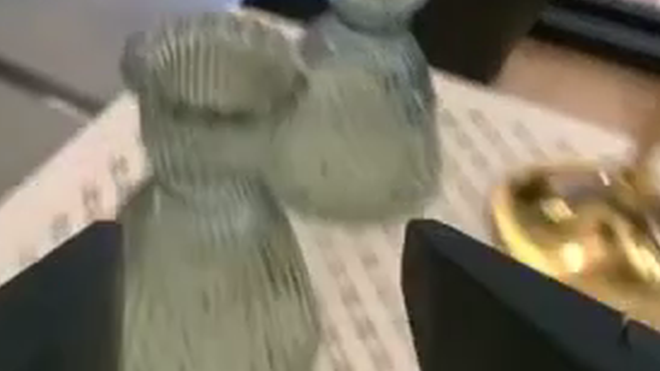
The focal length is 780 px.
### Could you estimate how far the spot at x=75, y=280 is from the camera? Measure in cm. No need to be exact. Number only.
8

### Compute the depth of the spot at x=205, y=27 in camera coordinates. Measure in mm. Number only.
164

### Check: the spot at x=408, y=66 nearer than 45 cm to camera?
Yes

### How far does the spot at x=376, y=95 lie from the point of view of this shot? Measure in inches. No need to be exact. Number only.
10

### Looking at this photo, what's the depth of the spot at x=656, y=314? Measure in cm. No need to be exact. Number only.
24

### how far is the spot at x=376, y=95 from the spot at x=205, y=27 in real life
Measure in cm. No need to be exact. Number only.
9

